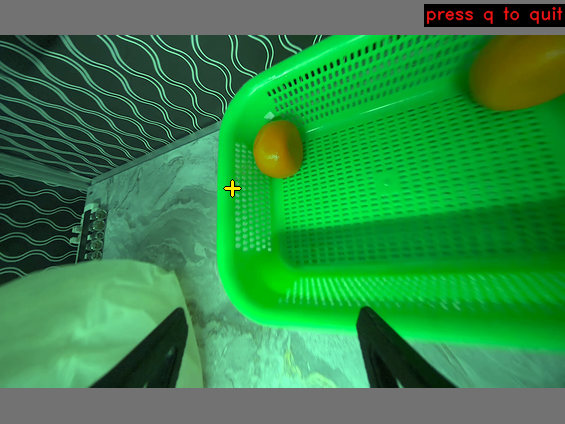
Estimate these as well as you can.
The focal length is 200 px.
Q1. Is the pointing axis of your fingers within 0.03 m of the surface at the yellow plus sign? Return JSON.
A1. {"value": false}

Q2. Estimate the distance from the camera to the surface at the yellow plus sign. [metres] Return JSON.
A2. {"value_m": 0.244}

